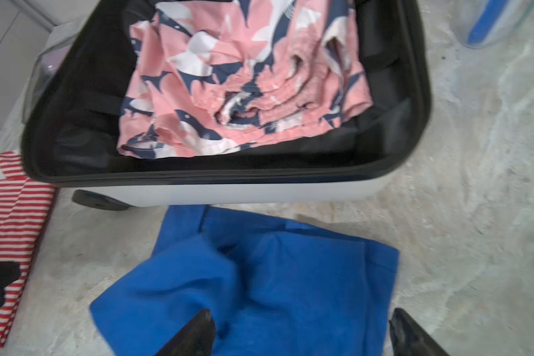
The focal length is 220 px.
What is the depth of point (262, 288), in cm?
23.3
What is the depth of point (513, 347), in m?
0.18
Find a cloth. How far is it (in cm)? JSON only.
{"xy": [293, 284], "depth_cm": 22.7}
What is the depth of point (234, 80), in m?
0.27
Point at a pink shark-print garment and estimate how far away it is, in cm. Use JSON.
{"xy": [249, 75], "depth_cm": 26.0}
